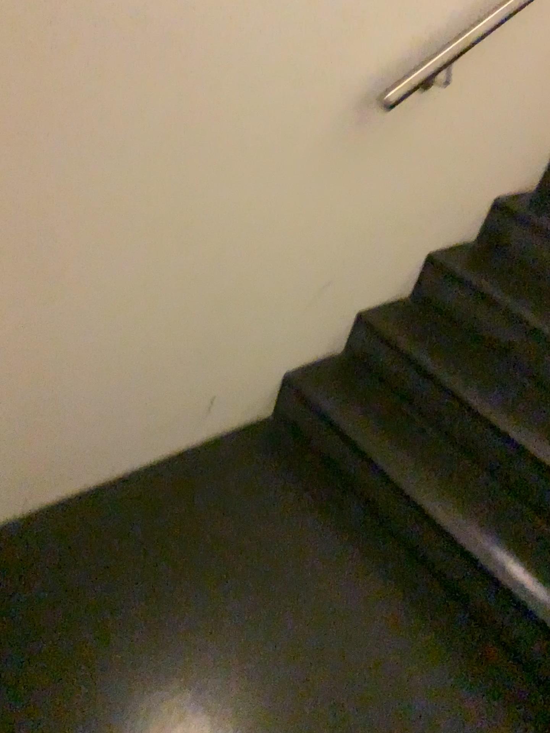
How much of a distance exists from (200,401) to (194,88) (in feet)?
2.86

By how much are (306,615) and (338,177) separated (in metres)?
1.06

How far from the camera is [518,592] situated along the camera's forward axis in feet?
4.72

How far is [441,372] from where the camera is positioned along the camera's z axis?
1.80 meters

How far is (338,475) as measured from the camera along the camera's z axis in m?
1.81

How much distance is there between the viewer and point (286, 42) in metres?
1.15

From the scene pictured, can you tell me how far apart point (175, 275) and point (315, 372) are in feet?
2.41

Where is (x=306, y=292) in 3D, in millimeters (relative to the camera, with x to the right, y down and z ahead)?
(92, -188, 1717)

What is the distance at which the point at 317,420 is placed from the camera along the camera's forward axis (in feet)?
6.15

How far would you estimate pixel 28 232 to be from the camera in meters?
1.05

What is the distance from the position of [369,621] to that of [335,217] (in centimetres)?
101

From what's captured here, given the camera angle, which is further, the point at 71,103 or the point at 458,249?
the point at 458,249

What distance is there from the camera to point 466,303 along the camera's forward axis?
198 cm

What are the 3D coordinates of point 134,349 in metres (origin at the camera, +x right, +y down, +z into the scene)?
(-0.32, -0.02, 1.41)

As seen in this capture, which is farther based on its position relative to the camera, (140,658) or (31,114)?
(140,658)

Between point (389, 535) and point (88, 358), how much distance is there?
0.94 metres

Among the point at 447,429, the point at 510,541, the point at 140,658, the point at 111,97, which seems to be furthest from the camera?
the point at 447,429

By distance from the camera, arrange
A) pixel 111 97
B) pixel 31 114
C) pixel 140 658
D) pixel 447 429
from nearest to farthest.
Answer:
pixel 31 114 → pixel 111 97 → pixel 140 658 → pixel 447 429

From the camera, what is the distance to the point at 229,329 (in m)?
1.59

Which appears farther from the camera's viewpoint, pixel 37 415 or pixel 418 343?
pixel 418 343

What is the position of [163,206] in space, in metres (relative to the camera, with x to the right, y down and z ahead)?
(-0.22, -0.30, 1.20)

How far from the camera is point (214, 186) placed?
126cm

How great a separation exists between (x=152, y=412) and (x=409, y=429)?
29.1 inches
